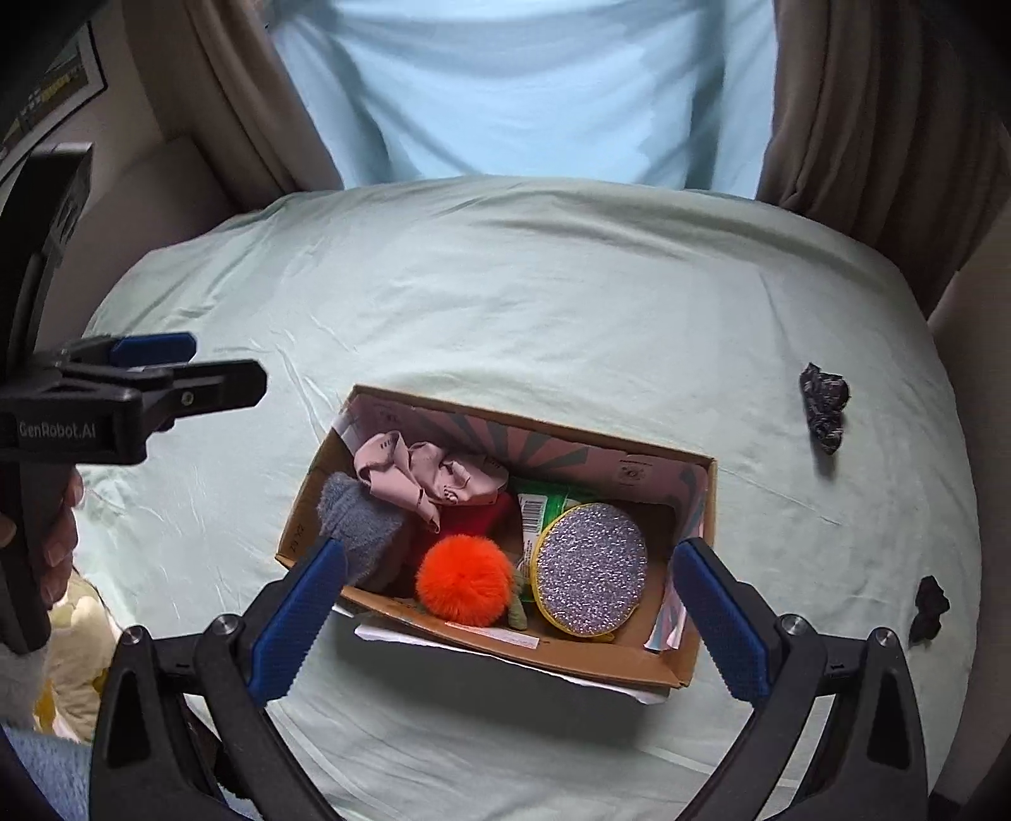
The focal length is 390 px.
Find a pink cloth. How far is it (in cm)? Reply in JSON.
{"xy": [419, 477], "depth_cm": 29.0}
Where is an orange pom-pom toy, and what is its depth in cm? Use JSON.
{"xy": [465, 577], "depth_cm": 25.7}
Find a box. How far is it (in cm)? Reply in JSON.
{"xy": [665, 489], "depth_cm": 29.4}
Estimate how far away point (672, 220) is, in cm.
51.8
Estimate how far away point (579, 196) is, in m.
0.569
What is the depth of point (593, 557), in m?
0.269
